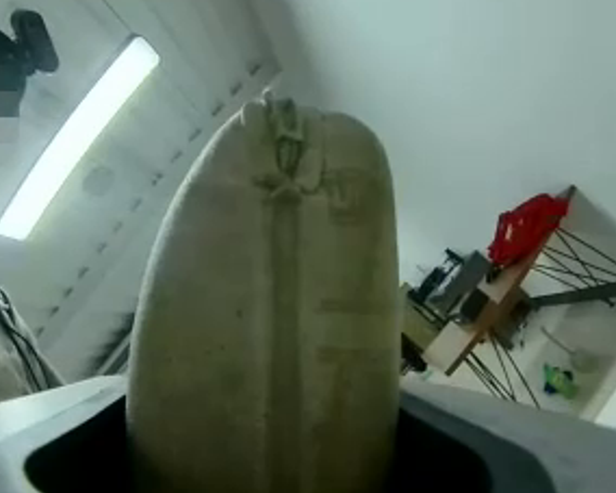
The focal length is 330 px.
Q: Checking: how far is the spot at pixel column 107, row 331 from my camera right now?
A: 3.08 m
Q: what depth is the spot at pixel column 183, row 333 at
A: 0.08 m
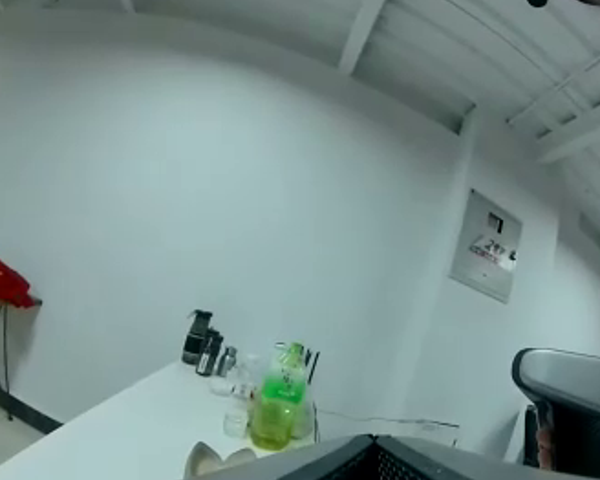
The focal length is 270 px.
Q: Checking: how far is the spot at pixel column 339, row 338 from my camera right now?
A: 1.40 m
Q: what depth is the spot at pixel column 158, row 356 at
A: 1.34 m
